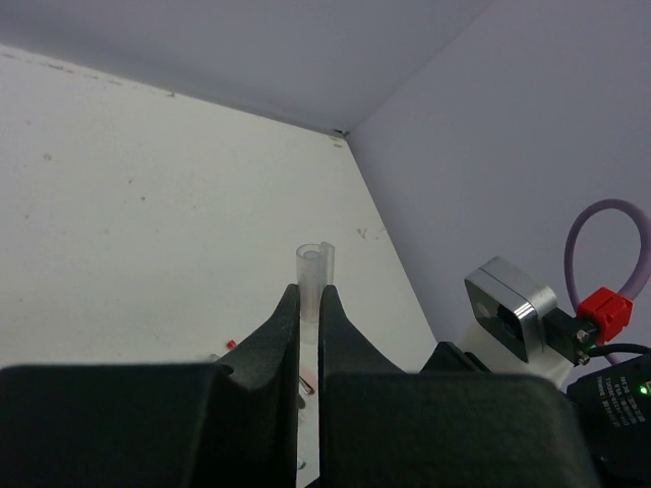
Report the depth value at the point at (594, 436). No need to be exact.
223mm
From the camera's viewpoint, is the point at (353, 174) closer in than the point at (378, 302)? Reply YES or NO.
NO
Which has the lower depth value, the point at (297, 123) or the point at (164, 172)?
the point at (164, 172)
Estimate depth: the point at (457, 166). No need to be exact.
840mm
